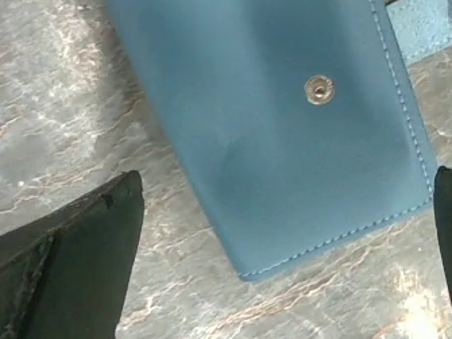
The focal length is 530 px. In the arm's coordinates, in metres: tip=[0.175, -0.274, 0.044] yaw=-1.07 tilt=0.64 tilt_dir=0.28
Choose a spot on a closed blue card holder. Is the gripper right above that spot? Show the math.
Closed blue card holder: at (266, 84)
Spot straight below the gripper: (278, 169)
Error right in the image ≈ -0.003 m
Error up in the image ≈ 0.027 m
Image right, in the arm's axes = (cos(yaw), sin(yaw)) = (cos(-1.07), sin(-1.07)) = (0.480, -0.877)
Image up, in the arm's axes = (-sin(yaw), cos(yaw)) = (0.877, 0.480)
Move = error right × image right + error up × image up = -0.003 × (0.480, -0.877) + 0.027 × (0.877, 0.480) = (0.022, 0.016) m
Target = tip + move = (0.175, -0.274) + (0.022, 0.016) = (0.197, -0.258) m
Length of the move = √(0.022² + 0.016²) = 0.027 m
Lined up (within 0.02 m)? 0.027 ≥ 0.02, so no
